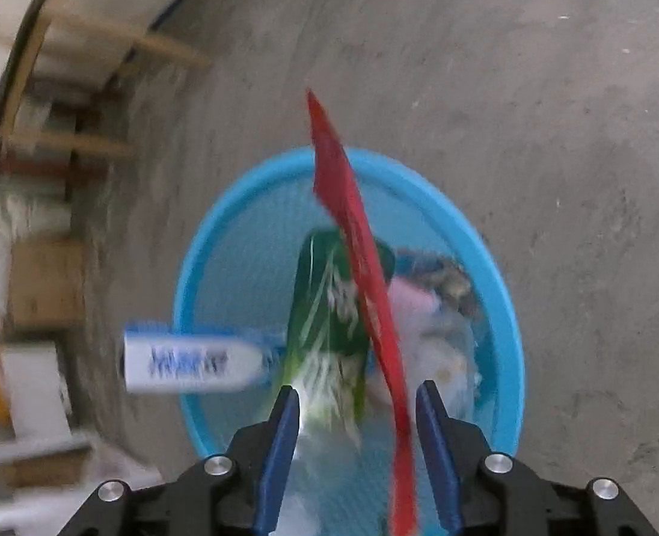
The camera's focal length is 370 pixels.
Q: Give me the range from the camera to pixel x=211, y=348. Answer in meters. A rough figure will do. Digits only.
A: 0.23
Q: Give me the range from the camera to pixel x=165, y=291. Answer in meters. A rough figure will do. Digits only.
A: 0.69
Q: Give me the range from the camera to pixel x=355, y=450. Answer in meters. A rough figure will do. Digits only.
A: 0.19
Q: Give me the range from the camera to pixel x=192, y=374. Answer in meters. A rough figure will do. Digits only.
A: 0.21
